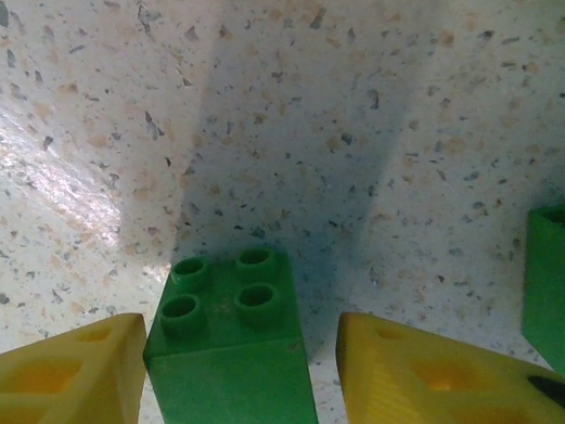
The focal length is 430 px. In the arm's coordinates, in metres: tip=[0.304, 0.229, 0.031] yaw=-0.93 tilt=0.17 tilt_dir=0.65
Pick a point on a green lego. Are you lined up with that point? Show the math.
Green lego: at (228, 347)
Spot straight below the gripper: (241, 334)
Error right in the picture ≈ -0.003 m
Error up in the picture ≈ 0.006 m (measured in the arm's xy plane; from this camera angle, the point appears below the landing spot)
Picture right, in the arm's axes = (cos(yaw), sin(yaw)) = (cos(-0.93), sin(-0.93)) = (0.598, -0.802)
Picture up, in the arm's axes = (-sin(yaw), cos(yaw)) = (0.802, 0.598)
Move = error right × picture right + error up × picture up = -0.003 × (0.598, -0.802) + 0.006 × (0.802, 0.598) = (0.003, 0.006) m
Target = tip + move = (0.304, 0.229) + (0.003, 0.006) = (0.307, 0.235) m
Distance to move = √(0.003² + 0.006²) = 0.007 m
Lined up (within 0.02 m)? 0.007 < 0.02, so yes
